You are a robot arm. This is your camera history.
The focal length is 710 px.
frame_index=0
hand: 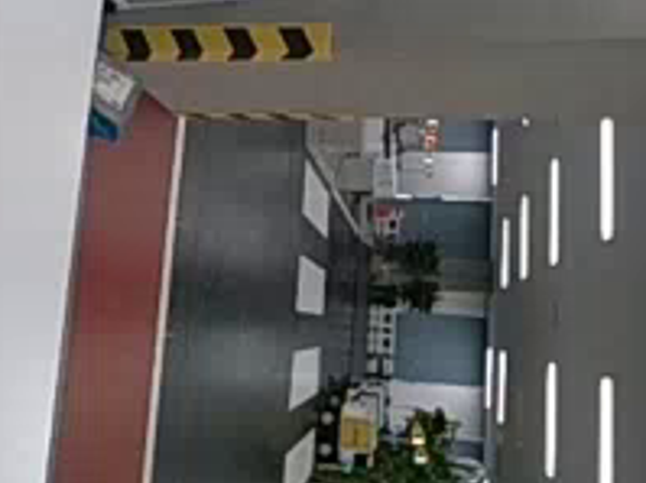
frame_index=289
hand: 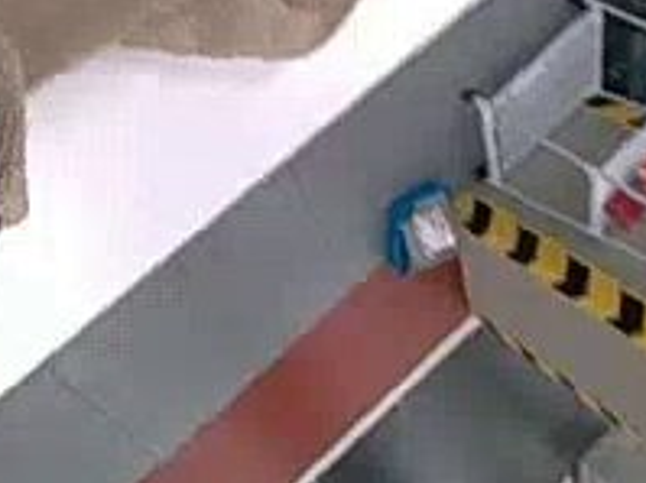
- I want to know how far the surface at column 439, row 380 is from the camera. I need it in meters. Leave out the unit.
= 3.40
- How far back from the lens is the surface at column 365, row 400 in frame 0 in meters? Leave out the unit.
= 9.19
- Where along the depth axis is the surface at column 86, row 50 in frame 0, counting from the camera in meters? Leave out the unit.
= 0.61
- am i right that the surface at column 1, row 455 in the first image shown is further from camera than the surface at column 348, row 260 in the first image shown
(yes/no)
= no
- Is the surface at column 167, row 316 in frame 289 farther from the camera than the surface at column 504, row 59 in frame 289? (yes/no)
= no
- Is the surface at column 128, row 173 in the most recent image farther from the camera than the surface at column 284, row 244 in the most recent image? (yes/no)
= no
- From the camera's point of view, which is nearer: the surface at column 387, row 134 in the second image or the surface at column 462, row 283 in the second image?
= surface at column 387, row 134 in the second image
